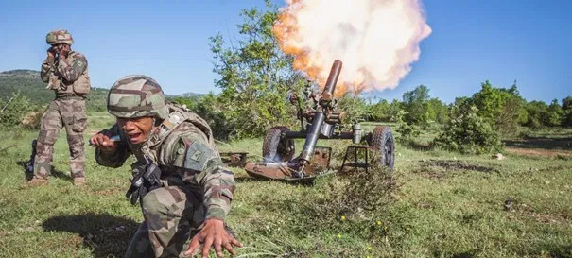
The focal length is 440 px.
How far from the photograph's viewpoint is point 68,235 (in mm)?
4555

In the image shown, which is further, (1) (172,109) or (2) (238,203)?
(2) (238,203)

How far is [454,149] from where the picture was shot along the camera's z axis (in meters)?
16.5

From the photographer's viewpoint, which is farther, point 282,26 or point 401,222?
point 282,26

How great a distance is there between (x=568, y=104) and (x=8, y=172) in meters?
48.4

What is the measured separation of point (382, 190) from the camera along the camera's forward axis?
5.03 m

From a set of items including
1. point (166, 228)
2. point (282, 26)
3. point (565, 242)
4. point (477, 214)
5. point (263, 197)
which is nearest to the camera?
point (166, 228)

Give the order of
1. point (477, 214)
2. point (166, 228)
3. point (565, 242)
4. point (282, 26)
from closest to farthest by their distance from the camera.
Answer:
1. point (166, 228)
2. point (565, 242)
3. point (477, 214)
4. point (282, 26)

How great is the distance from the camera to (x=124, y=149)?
3867 millimetres

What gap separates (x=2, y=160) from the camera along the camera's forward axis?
9.35m

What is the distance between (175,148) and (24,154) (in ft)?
30.5

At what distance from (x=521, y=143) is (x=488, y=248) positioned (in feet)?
73.2

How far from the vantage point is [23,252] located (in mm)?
3986

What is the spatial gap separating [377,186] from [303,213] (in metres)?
0.89

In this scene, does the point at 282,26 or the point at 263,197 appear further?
the point at 282,26

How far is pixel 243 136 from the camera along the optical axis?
1759 centimetres

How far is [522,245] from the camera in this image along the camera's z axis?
13.9ft

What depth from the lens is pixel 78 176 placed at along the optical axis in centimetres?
729

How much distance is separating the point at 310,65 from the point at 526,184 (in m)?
5.82

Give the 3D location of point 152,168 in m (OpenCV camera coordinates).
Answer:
(-0.99, 0.30, 3.29)

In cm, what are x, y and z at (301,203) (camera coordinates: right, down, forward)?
(18, 89, 529)

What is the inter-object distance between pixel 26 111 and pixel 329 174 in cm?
2117

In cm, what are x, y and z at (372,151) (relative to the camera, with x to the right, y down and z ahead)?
(120, 31, 612)
